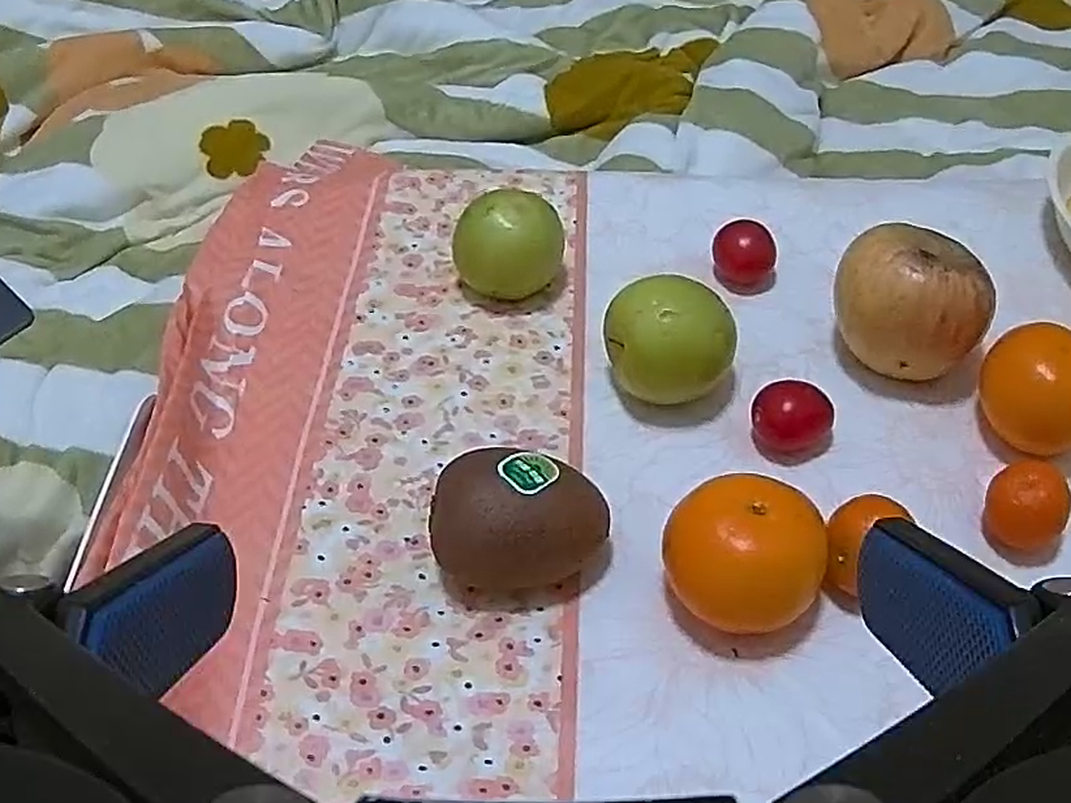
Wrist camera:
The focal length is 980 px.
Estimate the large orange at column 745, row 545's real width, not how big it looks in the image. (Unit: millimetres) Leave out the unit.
56

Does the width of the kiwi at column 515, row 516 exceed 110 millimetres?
No

